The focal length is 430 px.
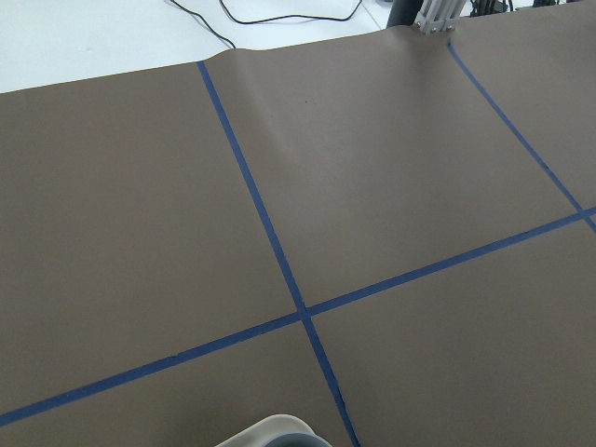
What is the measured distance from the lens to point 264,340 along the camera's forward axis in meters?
0.432

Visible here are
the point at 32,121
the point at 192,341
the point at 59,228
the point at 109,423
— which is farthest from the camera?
the point at 32,121

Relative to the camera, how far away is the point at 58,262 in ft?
1.464

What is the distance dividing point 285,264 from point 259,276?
1.26 inches

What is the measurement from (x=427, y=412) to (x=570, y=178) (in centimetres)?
39.1

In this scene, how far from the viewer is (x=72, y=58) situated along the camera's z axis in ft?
2.413

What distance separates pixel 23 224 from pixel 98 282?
0.360 feet

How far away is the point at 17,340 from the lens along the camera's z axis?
0.403 m

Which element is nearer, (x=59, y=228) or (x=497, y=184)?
(x=59, y=228)

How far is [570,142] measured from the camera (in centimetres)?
62.9

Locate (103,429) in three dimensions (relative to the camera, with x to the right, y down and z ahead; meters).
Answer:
(-0.169, 0.177, 0.376)

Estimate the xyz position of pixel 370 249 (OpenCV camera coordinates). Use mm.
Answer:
(83, 27, 499)

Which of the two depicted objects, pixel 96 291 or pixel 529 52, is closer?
pixel 96 291

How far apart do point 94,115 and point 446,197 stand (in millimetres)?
458

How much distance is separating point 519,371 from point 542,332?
5.6 centimetres

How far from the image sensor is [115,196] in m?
0.494

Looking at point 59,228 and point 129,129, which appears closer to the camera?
point 59,228

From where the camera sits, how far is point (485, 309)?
0.478m

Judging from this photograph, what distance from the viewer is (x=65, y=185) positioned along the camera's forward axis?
492mm

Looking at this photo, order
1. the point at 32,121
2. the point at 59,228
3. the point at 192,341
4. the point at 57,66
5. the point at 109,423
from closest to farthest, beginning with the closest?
1. the point at 109,423
2. the point at 192,341
3. the point at 59,228
4. the point at 32,121
5. the point at 57,66

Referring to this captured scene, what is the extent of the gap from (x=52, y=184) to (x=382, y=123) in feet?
1.384

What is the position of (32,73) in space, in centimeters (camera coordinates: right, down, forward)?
(-43.6, -25.1, 70.7)

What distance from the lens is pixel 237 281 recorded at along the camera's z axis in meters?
0.459
